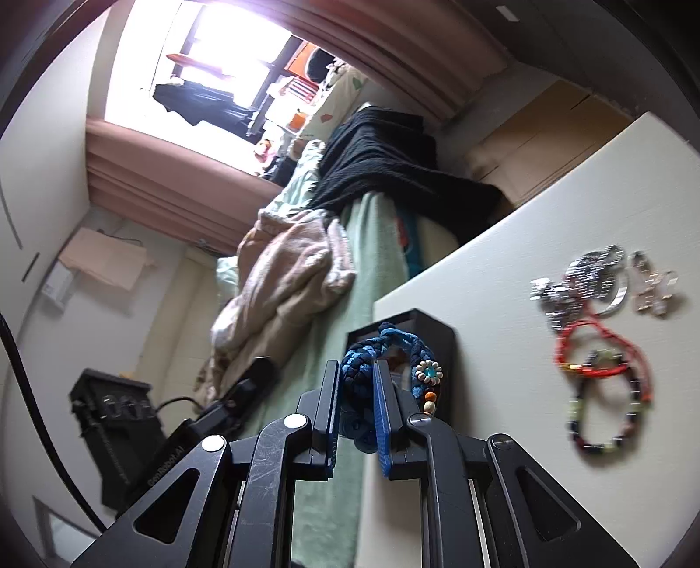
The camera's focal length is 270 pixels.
Q: Which sits further from the lens, the spot at pixel (x=235, y=205) or the black box at (x=432, y=331)? Answer in a sentence.
A: The spot at pixel (x=235, y=205) is deeper.
Q: Give the pixel coordinates of the table.
A: (x=502, y=393)
Q: Note to self: check how much farther the spot at pixel (x=481, y=115) is from the camera than the spot at pixel (x=184, y=448). I need it in millimetres. Answer in a sentence.
A: That's about 893 millimetres.
